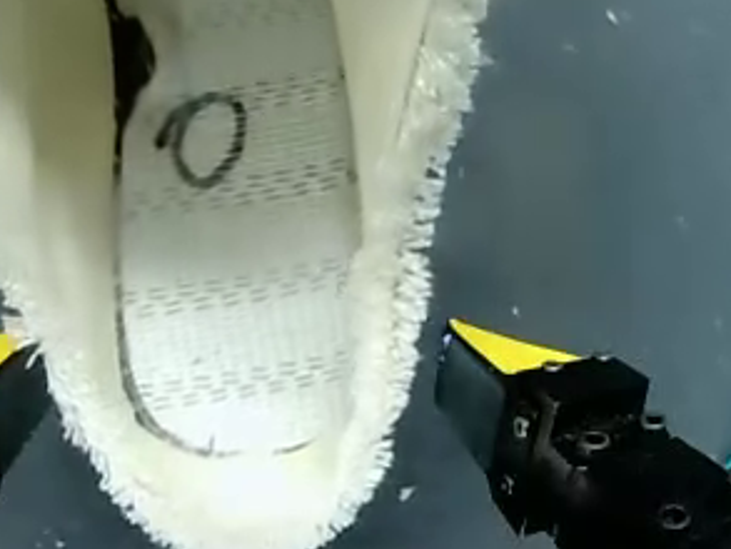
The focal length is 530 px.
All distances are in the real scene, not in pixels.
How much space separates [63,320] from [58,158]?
3.4cm

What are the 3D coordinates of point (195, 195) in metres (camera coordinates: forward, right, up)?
(0.125, -0.042, 0.019)

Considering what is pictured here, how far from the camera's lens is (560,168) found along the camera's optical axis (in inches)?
6.20

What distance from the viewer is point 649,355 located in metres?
0.170

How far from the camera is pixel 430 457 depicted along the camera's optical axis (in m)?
0.154

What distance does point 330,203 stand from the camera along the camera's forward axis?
0.131 m

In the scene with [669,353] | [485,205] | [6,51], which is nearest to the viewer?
[6,51]

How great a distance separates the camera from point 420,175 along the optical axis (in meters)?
0.073

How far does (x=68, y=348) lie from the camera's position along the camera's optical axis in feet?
0.279

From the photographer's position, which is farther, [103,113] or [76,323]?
[103,113]

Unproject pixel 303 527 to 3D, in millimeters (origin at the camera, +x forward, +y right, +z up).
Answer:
(102, -10, -54)

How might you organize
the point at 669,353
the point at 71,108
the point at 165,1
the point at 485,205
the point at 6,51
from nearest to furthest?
1. the point at 6,51
2. the point at 71,108
3. the point at 165,1
4. the point at 485,205
5. the point at 669,353

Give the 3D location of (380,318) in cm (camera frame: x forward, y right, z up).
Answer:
(9.2, 0.3, -0.8)

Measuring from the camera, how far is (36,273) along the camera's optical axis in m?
0.079

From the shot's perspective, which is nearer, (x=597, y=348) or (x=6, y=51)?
(x=6, y=51)

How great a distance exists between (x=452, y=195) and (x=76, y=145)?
0.333 ft

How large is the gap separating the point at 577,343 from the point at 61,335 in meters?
0.146

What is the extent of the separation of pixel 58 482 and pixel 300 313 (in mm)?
92

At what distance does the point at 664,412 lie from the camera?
0.573ft

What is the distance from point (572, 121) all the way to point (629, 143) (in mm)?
26

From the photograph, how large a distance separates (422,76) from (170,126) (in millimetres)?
85

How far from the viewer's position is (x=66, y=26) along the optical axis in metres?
0.095
